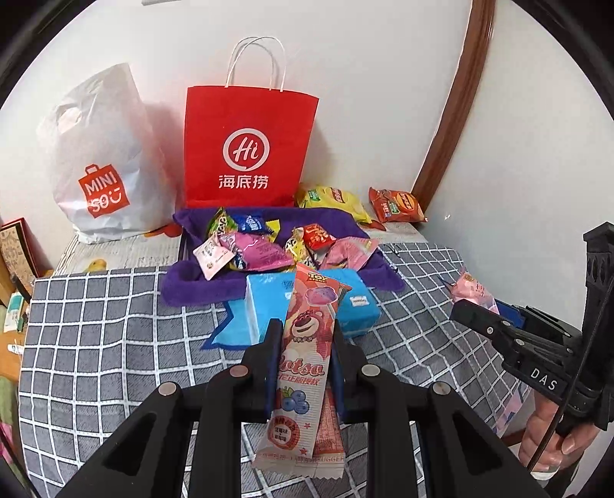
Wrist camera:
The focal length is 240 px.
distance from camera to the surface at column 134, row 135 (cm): 25.4
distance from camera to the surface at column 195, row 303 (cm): 29.4
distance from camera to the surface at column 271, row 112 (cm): 34.0
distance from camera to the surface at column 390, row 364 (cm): 28.7
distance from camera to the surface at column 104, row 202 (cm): 29.3
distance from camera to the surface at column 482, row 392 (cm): 25.3
